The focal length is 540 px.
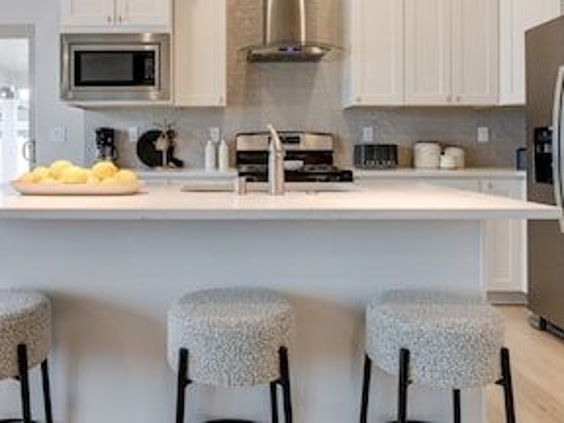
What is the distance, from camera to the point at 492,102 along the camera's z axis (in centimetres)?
403

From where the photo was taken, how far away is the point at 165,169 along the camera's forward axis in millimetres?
3969

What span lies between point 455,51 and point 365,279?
2.62 metres

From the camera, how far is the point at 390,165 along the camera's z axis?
4.21 meters

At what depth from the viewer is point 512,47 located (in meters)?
3.89

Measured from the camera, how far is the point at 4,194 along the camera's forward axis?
1896mm

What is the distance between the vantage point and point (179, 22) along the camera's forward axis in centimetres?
371

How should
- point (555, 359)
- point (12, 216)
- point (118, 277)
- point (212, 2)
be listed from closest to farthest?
point (12, 216) < point (118, 277) < point (555, 359) < point (212, 2)

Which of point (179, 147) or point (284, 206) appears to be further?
point (179, 147)

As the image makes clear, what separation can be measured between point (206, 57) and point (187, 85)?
0.79 feet

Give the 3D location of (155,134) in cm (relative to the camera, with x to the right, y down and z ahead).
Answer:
(-98, -60, 404)

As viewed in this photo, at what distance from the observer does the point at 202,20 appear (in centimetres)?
372

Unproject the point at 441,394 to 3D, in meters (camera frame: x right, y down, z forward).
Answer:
(0.52, 0.61, 2.02)

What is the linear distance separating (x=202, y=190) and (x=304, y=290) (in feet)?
1.96

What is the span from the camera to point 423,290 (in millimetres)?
1858

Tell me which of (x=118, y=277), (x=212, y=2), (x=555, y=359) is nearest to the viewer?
(x=118, y=277)

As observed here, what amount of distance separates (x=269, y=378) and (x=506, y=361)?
0.62 meters

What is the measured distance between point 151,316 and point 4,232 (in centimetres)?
57

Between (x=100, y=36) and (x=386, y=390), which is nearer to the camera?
(x=386, y=390)

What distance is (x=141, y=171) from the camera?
153 inches

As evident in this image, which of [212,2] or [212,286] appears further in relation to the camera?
[212,2]

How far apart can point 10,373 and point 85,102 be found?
253cm

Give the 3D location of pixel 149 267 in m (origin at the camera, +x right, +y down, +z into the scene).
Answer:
(-0.46, 0.18, 1.84)
